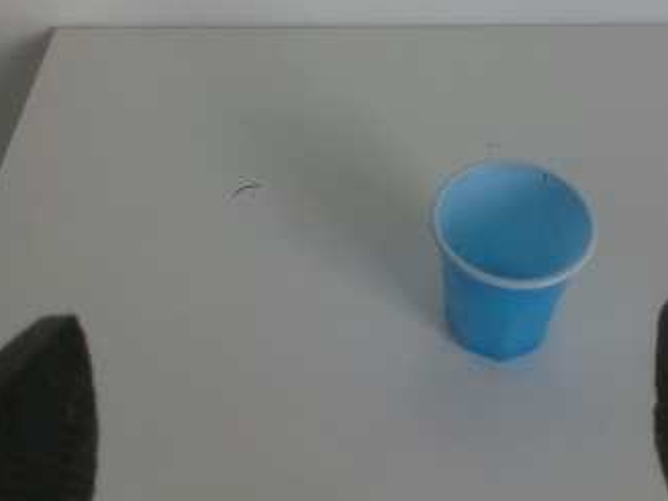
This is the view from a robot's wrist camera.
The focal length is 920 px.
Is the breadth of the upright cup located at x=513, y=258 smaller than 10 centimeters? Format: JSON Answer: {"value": true}
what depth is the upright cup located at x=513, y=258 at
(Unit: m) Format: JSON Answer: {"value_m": 0.459}
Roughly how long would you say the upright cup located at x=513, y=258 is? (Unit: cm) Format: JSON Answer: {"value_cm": 9.0}
